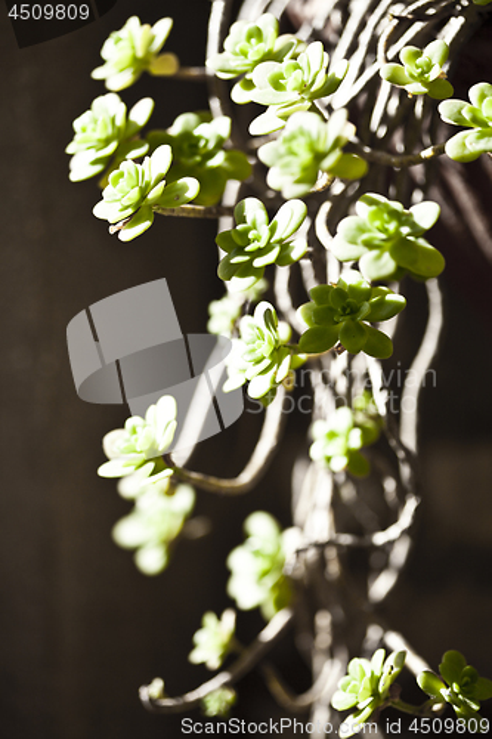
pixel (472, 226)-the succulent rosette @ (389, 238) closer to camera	The succulent rosette @ (389, 238)
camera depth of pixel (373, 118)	0.244 meters
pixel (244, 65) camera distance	0.225 meters
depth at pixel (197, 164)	0.237 meters
